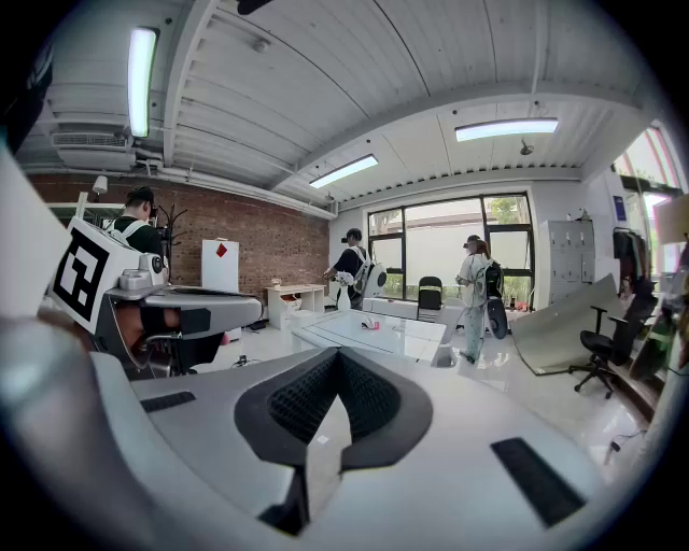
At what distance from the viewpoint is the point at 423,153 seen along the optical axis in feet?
6.613

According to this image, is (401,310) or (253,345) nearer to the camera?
(253,345)

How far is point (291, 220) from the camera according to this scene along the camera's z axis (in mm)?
3577

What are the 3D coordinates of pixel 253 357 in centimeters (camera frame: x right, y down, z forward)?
(-109.9, 113.2, 177.1)

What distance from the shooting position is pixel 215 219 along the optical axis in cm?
236.1

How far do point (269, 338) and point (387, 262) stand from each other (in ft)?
9.791

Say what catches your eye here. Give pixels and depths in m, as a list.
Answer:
- table (387, 335): 0.799 m

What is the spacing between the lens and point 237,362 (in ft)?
5.232

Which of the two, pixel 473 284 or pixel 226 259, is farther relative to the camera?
pixel 226 259

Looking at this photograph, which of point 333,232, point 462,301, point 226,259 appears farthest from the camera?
point 333,232

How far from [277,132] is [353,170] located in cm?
115.1

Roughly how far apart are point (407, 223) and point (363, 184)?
4.319 feet

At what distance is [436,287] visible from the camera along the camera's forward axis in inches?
112.76

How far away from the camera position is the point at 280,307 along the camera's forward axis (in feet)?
9.104

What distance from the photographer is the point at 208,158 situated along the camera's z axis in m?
1.886

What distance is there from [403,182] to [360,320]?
309.9 cm

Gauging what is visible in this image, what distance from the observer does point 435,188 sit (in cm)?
272.4

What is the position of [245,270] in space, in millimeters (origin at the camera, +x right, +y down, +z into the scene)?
(-1778, 39, 2826)
